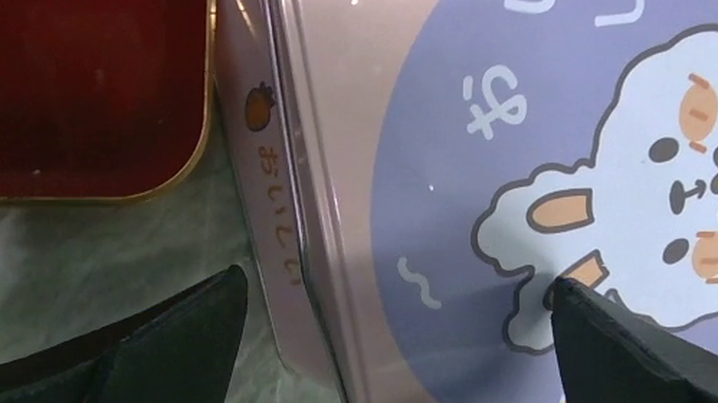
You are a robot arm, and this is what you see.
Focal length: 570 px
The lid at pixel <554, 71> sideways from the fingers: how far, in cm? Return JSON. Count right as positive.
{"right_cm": 3.7}

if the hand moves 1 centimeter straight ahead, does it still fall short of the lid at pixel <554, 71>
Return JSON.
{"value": true}

